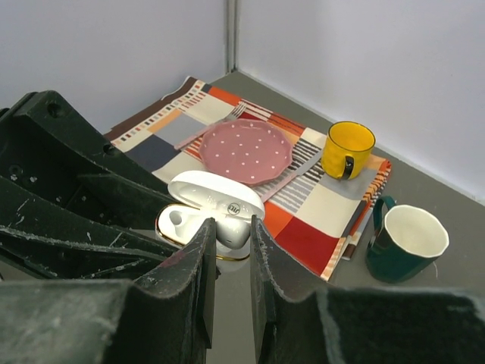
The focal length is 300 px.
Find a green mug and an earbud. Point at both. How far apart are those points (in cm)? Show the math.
Green mug: at (410, 239), depth ≈ 44.0 cm
Earbud: at (233, 231), depth ≈ 14.7 cm
Offset in the image plane ≈ 26.2 cm
Depth offset = 44.0 - 14.7 = 29.3 cm
Total distance = sqrt(offset in the image plane^2 + depth offset^2) = sqrt(26.2^2 + 29.3^2) = 39.3 cm
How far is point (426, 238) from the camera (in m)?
0.419
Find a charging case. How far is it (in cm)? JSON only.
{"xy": [208, 195], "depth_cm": 15.5}
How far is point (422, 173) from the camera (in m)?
0.626
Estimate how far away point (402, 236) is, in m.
0.443
